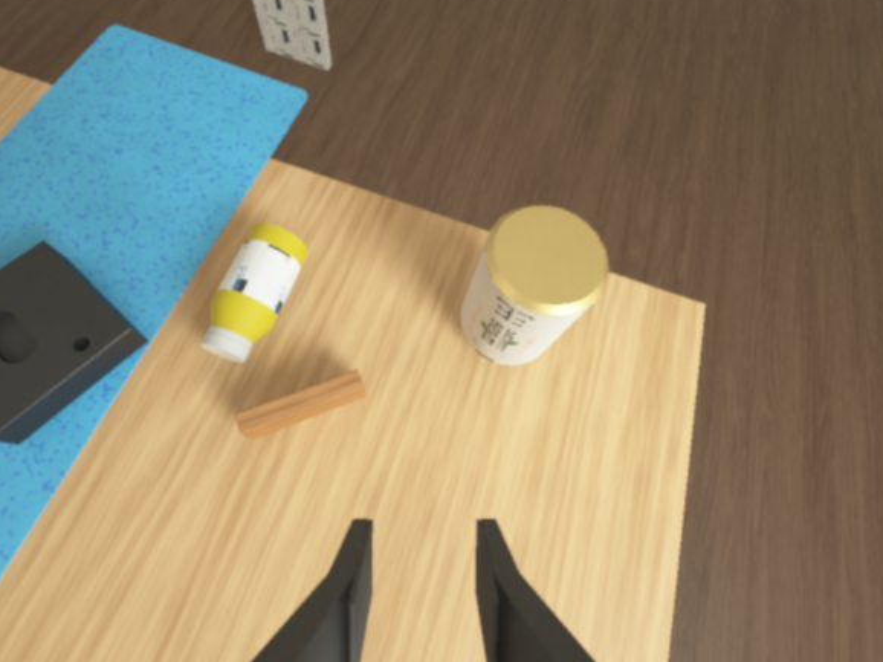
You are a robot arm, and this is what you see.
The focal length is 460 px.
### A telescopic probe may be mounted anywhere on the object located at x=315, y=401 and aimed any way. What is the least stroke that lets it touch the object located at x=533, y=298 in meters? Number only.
0.09

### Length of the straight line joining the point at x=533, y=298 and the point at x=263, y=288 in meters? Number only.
0.18

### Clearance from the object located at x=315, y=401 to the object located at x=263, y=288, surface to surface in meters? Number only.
0.04

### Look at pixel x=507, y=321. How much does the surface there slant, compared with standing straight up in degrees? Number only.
0

